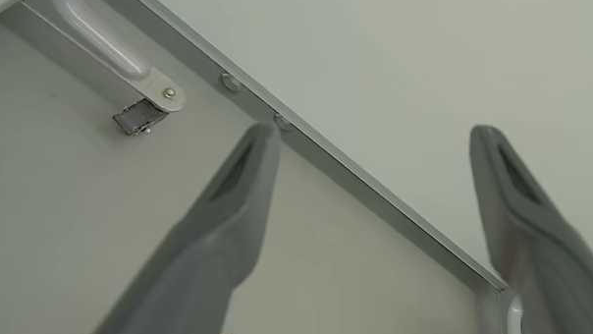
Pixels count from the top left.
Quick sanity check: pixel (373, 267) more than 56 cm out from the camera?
Yes

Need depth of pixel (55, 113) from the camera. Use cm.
59.8

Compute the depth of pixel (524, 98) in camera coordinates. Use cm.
62.5

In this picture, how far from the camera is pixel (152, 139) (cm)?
66.5

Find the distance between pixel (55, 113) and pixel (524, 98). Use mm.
599

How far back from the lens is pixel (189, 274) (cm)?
7.9

